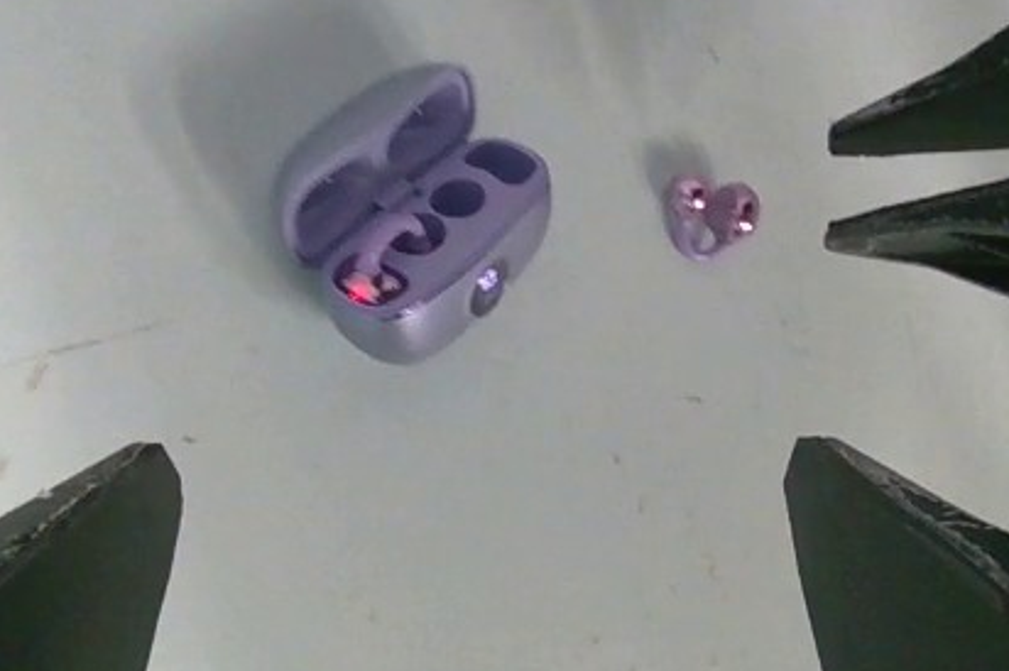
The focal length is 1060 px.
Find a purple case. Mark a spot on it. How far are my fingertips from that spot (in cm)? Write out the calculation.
Where the fingertips would meet: pixel (481, 467), depth ≈ 14.9 cm
Purple case: pixel (388, 165), depth ≈ 24.4 cm
Forward = object depth - fingertip depth = 24.4 - 14.9 = 9.5 cm
Right of the fingertips ≈ -2.3 cm
Down from the fingertips ≈ -5.7 cm
Distance = sqrt(forward^2 + right^2 + down^2) = sqrt(9.5^2 + (-2.3)^2 + (-5.7)^2) = 11.3 cm
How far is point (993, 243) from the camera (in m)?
0.26
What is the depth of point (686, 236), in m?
0.32
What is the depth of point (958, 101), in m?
0.26
